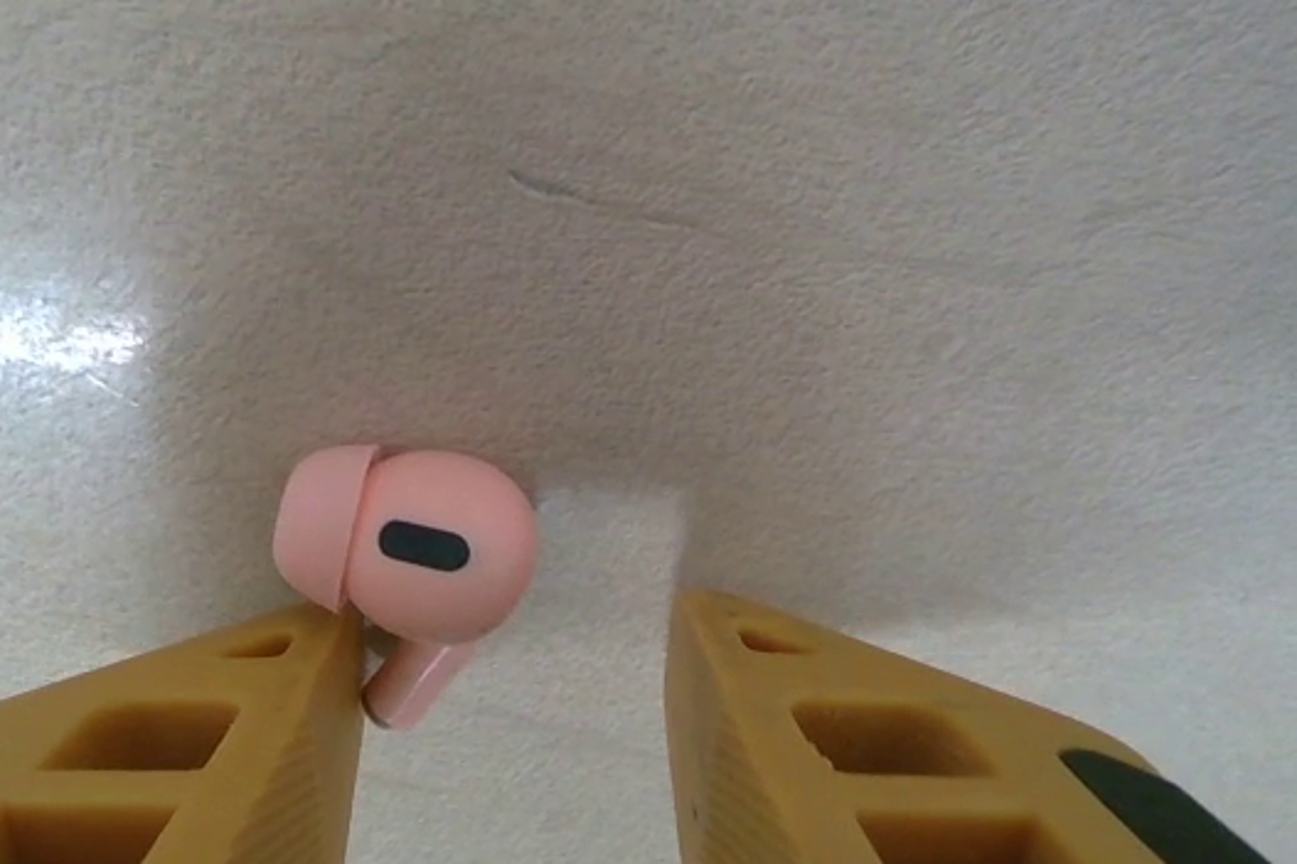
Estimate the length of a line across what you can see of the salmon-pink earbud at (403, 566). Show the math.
Physical size ≈ 2.1 cm
Edges: (292, 472), (484, 634)
Size in the image = √((484 − 292)² + (634 − 472)²) = 251 px
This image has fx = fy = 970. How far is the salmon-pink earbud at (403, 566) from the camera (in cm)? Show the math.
Distance = focal length × physical size / size in the image = 970 × 2.1 / 251 = 8.1 cm
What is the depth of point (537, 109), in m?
0.071
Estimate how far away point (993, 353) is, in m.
0.082
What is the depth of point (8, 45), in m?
0.068
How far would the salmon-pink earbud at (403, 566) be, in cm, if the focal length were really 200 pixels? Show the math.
Distance = focal length × physical size / size in the image = 200 × 2.1 / 251 = 1.7 cm
